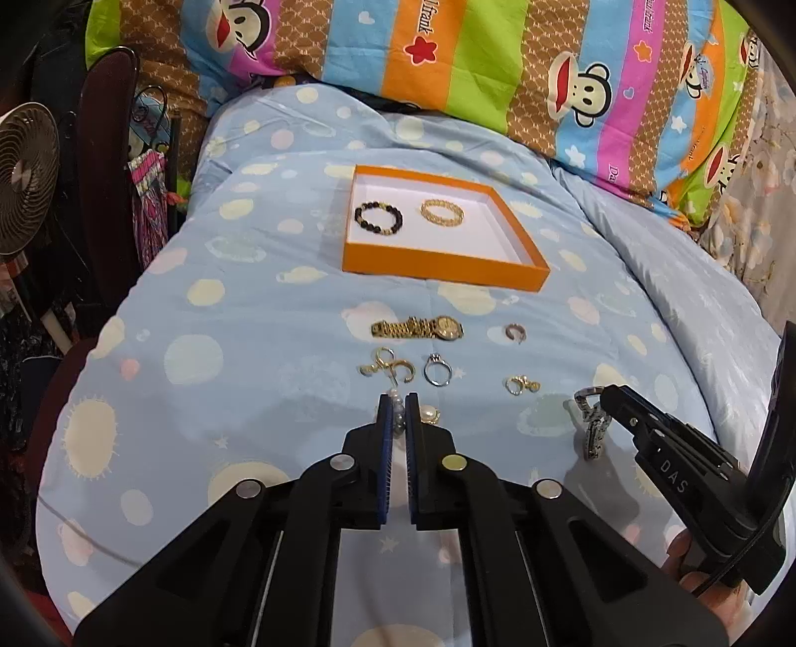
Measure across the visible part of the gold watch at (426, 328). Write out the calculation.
True size ≈ 7.3 cm
Endpoints: (371, 328), (462, 328)
Size in pixels = 462 - 371 = 91 px
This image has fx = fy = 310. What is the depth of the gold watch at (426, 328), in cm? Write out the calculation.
Distance = focal length * true size / size in pixels = 310 * 7.3 / 91 = 24.9 cm
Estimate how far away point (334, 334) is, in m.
0.222
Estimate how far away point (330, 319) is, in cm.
23.0
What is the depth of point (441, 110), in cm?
51.7
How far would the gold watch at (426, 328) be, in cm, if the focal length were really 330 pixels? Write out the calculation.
Distance = focal length * true size / size in pixels = 330 * 7.3 / 91 = 26.5 cm
